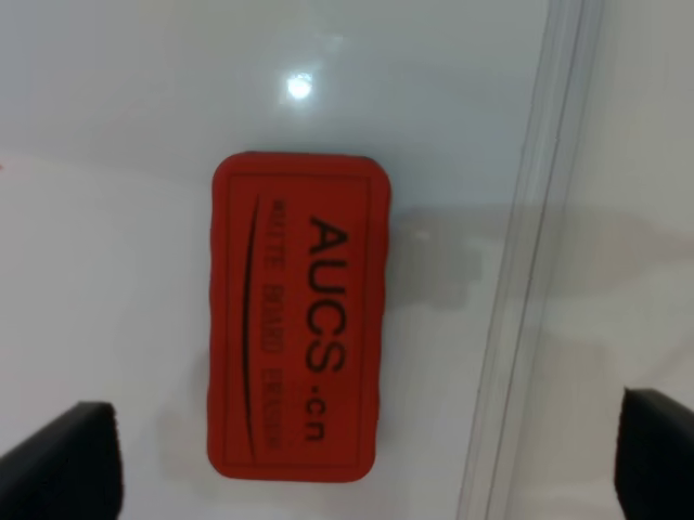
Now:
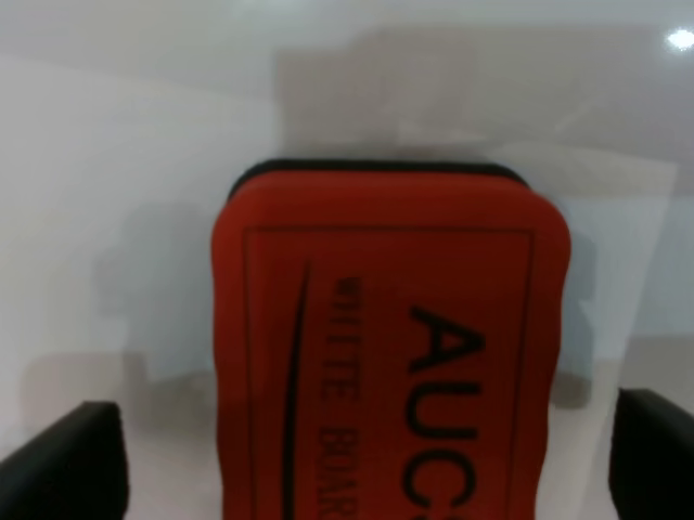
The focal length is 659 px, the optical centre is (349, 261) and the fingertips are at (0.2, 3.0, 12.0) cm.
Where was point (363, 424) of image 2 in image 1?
[286, 283]
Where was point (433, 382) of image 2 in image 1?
[322, 260]
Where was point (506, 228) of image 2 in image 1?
[355, 174]
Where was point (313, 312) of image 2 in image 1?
[261, 219]
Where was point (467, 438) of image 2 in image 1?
[340, 293]
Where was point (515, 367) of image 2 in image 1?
[363, 251]
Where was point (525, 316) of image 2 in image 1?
[368, 223]
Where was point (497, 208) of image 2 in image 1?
[350, 165]
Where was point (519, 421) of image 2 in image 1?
[365, 282]
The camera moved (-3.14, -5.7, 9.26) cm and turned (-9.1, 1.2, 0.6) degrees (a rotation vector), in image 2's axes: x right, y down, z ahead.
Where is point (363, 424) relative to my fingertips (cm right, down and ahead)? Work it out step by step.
In image 1: (286, 283)
Lens distortion: small
With the camera's turn undone = (286, 283) rotated by (9.1, -1.2, -0.6) degrees = (271, 179)
Shift in y = 179 − 424 = -245 px
Pixels from centre = 179 − 261 = -82 px
Depth = (focal length × move down − pixels from centre × move ahead) ÷ shift = (659 × (-5.7) − (-82) × 9.26) ÷ (-245) = (-3756.3 − (-759.32)) ÷ (-245) = -2996.98 ÷ (-245) = 12.2 cm
Right of the camera = (x − centre x) × depth ÷ focal length = (363 − 349) × 12.2 ÷ 659 = 0.3 cm
Down from the camera = (y − centre y) × depth ÷ focal length = (424 − 261) × 12.2 ÷ 659 = 3.0 cm
Offset = (right, down, depth) − fingertips = (0.3, 3.0, 12.2) − (0.2, 3.0, 12.0) = (0.1, 0.0, 0.2) cm
If I closed now, would that point be between the fingertips? yes
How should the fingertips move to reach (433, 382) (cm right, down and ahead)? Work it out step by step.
In image 1: (322, 260)
Lens distortion: small
With the camera's turn undone = (322, 260) rotated by (9.1, -1.2, -0.6) degrees = (307, 155)
Shift in y = 155 − 382 = -227 px
Pixels from centre = 155 − 261 = -106 px
Depth = (focal length × move down − pixels from centre × move ahead) ÷ shift = (659 × (-5.7) − (-106) × 9.26) ÷ (-227) = (-3756.3 − (-981.56)) ÷ (-227) = -2774.74 ÷ (-227) = 12.2 cm
Right of the camera = (x − centre x) × depth ÷ focal length = (433 − 349) × 12.2 ÷ 659 = 1.6 cm
Down from the camera = (y − centre y) × depth ÷ focal length = (382 − 261) × 12.2 ÷ 659 = 2.2 cm
Offset = (right, down, depth) − fingertips = (1.6, 2.2, 12.2) − (0.2, 3.0, 12.0) = (1.4, -0.8, 0.2) cm
If I closed now, would that point be between the fingertips? yes
